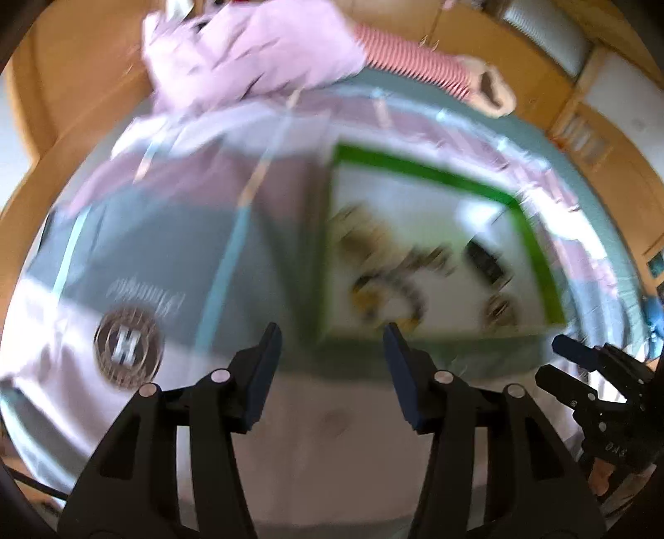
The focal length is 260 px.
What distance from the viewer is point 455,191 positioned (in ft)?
0.976

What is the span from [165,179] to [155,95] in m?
0.313

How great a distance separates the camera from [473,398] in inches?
2.51

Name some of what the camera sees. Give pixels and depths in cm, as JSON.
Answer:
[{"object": "round logo", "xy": [127, 348], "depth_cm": 16.3}, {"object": "green-rimmed white tray", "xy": [436, 174], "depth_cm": 28.0}, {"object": "black watch", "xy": [484, 261], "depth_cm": 26.5}]

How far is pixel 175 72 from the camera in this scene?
0.282m

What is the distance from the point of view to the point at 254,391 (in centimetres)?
7.4

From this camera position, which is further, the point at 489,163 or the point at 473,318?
the point at 489,163

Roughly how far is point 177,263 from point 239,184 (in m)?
0.120

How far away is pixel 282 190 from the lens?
29.3 centimetres

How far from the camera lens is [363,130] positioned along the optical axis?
1.356ft

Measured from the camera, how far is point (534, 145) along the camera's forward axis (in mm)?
763

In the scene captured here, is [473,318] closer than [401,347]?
No

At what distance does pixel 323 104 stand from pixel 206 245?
0.374 m

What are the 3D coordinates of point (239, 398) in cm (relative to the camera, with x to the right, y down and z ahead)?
(-2.9, 4.2, 6.8)

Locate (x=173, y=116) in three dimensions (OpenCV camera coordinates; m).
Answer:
(-0.255, -0.237, 0.300)

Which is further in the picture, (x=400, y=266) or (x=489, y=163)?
(x=489, y=163)

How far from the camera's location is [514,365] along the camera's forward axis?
22.5 centimetres

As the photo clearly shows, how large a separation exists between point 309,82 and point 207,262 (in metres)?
0.475
